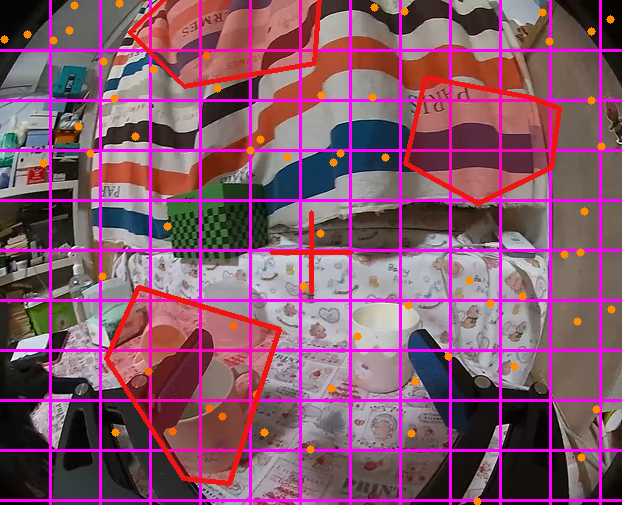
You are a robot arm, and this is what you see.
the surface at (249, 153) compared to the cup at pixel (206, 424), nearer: the cup at pixel (206, 424)
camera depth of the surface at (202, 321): 18.7 inches
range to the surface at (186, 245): 17.3 inches
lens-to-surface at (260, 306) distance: 16.7 inches
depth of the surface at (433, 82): 10.3 inches
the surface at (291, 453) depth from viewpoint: 6.8 inches
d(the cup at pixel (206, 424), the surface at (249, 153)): 19.6 inches
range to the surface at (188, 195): 16.0 inches
